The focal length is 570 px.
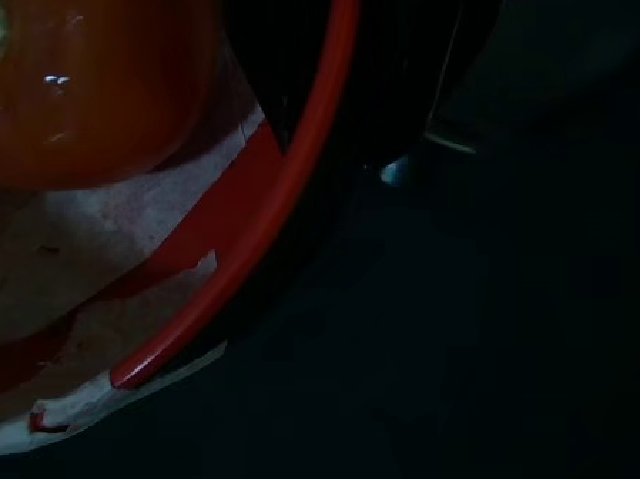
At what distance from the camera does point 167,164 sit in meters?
0.122

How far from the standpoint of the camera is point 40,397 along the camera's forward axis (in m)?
0.082

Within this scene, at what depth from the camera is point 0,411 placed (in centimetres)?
8.1

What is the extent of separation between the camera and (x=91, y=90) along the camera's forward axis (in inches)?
3.54

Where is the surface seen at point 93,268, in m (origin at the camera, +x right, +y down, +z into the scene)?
(-0.052, 0.007, 0.126)

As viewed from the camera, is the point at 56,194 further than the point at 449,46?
Yes

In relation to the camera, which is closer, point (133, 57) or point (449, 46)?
point (449, 46)

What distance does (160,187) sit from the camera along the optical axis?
0.124 metres

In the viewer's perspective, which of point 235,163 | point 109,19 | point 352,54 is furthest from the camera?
point 235,163

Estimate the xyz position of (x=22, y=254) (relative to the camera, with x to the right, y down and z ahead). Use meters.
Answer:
(-0.070, 0.003, 0.127)

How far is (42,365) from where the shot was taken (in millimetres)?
102

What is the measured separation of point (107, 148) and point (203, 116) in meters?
0.025

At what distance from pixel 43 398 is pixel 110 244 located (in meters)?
0.053

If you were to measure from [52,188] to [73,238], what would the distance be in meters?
0.022

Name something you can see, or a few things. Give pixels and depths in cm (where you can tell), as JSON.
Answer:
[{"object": "glossy orange tomato", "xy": [37, 34], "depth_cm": 8.8}, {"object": "red-rimmed bowl", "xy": [195, 260]}]

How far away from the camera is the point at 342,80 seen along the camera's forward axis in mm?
61

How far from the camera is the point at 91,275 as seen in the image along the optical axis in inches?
4.94
